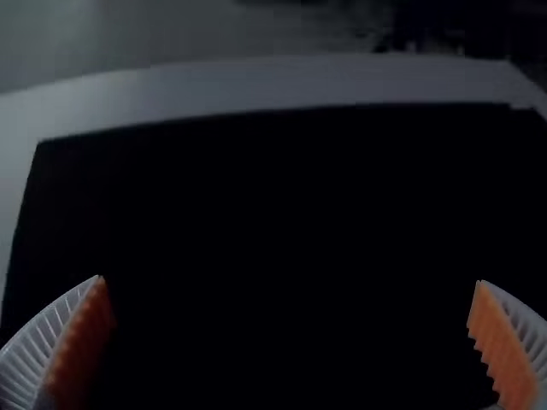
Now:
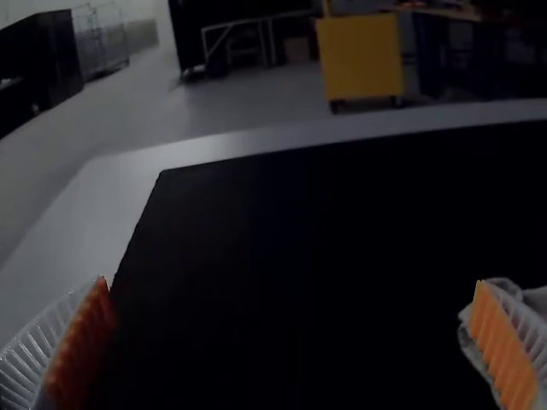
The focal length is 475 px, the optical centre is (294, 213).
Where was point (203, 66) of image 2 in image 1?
out of view
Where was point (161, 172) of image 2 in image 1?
[38, 145]
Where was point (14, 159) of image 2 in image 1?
out of view
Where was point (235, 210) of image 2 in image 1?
[112, 231]
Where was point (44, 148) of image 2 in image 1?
out of view
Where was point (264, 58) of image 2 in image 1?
out of view
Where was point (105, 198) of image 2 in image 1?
out of view
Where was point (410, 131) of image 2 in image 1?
[317, 109]
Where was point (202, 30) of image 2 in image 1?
out of view
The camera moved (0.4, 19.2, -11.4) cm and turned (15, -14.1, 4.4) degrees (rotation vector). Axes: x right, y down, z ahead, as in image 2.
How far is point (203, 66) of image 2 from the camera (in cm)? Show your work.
In image 1: out of view, so can't triangulate
Depth: about 658.6 cm
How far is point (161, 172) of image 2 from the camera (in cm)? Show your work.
In image 1: (38, 145)
Lens distortion: too large to triangulate
Depth: about 91.0 cm
